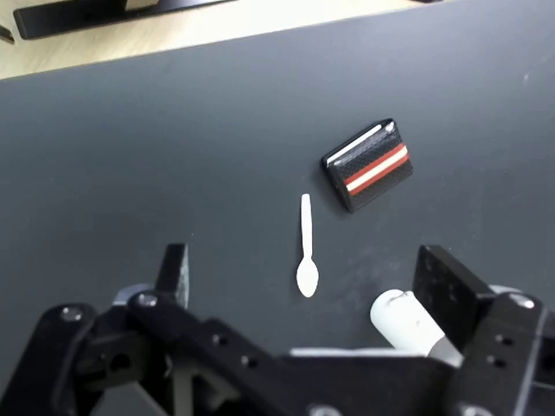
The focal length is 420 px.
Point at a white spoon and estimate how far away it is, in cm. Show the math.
Location: (307, 275)
Edge pixels: (307, 194), (307, 297)
Size in the image = 297 - 194 = 103 px
Physical size ~ 15.3 cm
Depth = focal length * physical size / size in the image = 420 * 15.3 / 103 = 62.4 cm
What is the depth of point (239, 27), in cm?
143.2
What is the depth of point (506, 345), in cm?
9.1
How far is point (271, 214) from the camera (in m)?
0.569
